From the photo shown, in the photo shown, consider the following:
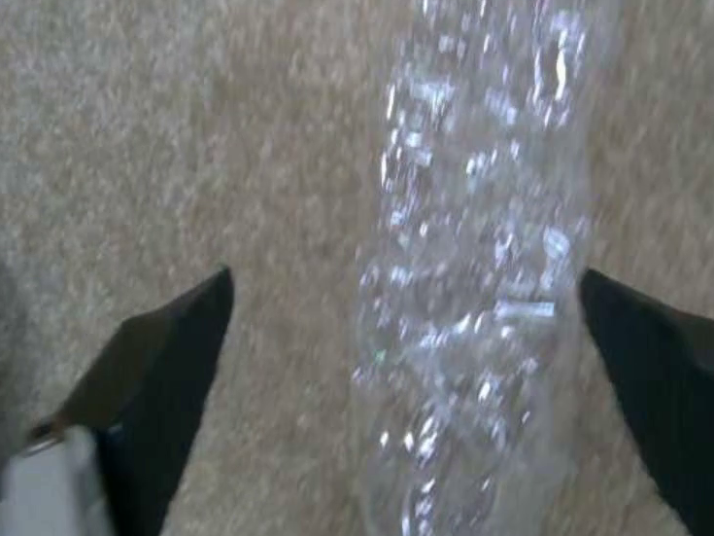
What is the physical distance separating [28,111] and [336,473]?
0.22 meters

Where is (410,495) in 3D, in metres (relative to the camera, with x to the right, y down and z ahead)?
(0.016, 0.053, 0.144)

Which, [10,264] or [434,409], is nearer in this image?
[434,409]

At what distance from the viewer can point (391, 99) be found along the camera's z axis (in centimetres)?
16.4

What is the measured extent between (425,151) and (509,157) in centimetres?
2.7

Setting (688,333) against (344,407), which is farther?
(344,407)

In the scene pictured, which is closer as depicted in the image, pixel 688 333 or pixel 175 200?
pixel 688 333

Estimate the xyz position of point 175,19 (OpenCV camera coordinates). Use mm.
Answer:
(-79, -81, 211)

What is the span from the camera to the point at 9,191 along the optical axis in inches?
9.72

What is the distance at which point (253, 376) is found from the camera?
17.4 cm

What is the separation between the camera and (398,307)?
153 millimetres

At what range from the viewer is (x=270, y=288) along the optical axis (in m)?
0.17

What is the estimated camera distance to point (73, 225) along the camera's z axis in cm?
22.4

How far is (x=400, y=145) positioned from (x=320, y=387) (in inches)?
2.66

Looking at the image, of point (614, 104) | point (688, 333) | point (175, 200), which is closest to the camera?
point (688, 333)

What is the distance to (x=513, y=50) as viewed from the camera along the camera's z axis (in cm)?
15.0

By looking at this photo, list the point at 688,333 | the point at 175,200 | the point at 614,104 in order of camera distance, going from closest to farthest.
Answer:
the point at 688,333 < the point at 614,104 < the point at 175,200

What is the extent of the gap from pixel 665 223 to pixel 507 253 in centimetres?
4.2

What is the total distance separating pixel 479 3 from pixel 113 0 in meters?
0.17

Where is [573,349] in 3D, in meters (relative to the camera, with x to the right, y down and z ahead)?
(0.062, 0.018, 0.134)

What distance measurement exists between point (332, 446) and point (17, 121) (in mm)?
218

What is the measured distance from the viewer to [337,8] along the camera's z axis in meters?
0.18

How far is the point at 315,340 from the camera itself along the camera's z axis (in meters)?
0.17
